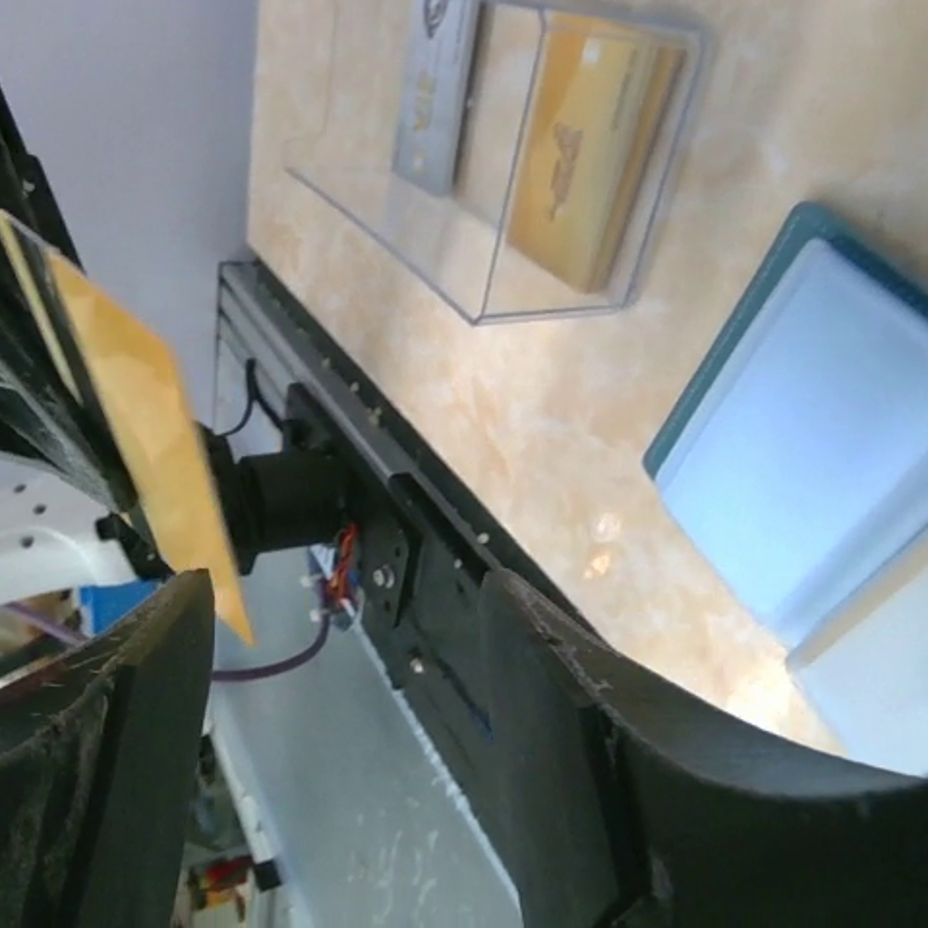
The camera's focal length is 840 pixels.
Could you tell me how far to the left or right the gold card at column 611, row 66 is from the fingers? Reply in plain English.
Answer:
Probably 8.8 cm right.
How far does the arm still need to advance before the fingertips are even with the gold card at column 611, row 66? Reply in plain English.
Answer:
21.0 cm.
